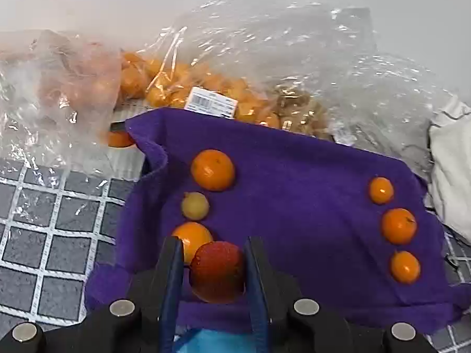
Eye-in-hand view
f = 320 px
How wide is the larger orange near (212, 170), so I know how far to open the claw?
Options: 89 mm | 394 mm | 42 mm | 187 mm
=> 42 mm
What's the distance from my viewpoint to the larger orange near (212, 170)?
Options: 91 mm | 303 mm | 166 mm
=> 303 mm
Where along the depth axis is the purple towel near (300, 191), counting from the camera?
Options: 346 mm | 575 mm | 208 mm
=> 346 mm
